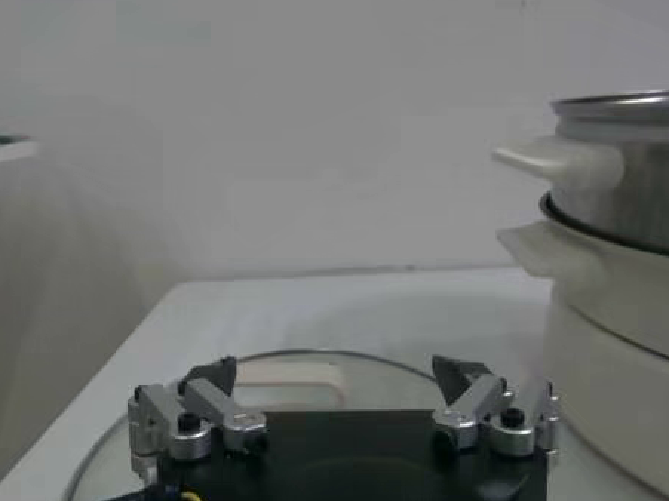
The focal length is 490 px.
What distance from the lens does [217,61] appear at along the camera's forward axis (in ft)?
1.96

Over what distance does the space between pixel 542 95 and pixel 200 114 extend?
425 mm

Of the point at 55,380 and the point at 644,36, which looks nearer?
the point at 644,36

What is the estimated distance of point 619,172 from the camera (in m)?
0.26

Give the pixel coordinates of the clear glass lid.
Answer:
(306, 371)

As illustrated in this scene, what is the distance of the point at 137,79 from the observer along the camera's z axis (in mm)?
605

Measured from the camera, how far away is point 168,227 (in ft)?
2.18

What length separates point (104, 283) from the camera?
0.69 m

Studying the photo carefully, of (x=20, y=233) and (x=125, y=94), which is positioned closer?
(x=125, y=94)

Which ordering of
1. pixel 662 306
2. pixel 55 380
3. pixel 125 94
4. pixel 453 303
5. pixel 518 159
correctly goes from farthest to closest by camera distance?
pixel 55 380, pixel 125 94, pixel 453 303, pixel 518 159, pixel 662 306

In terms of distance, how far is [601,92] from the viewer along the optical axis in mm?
603

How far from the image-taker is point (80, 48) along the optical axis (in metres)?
0.59

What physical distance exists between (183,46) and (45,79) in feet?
0.62

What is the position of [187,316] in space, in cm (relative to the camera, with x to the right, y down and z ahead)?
(-17.2, 7.7, 56.0)

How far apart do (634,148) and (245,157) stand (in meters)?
0.47

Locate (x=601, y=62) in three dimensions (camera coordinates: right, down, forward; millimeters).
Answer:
(317, -223, 593)

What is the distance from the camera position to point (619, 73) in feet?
1.96

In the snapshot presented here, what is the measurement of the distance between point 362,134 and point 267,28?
0.563 ft
